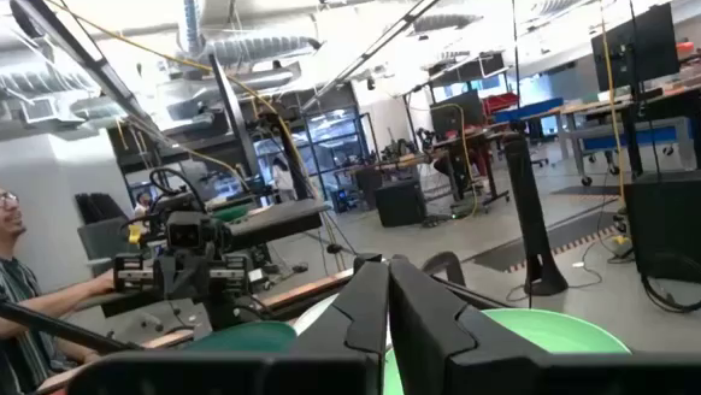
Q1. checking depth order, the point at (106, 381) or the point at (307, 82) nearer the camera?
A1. The point at (106, 381), by the look of it.

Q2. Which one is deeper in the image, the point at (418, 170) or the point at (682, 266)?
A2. Farther: the point at (418, 170)

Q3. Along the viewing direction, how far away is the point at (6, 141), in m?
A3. Looks like 4.23 m.

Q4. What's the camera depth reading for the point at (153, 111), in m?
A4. Roughly 4.49 m from the viewpoint.

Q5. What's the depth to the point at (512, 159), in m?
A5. Close to 2.16 m.

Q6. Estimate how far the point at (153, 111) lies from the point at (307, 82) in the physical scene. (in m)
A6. Around 1.84 m, point to point.

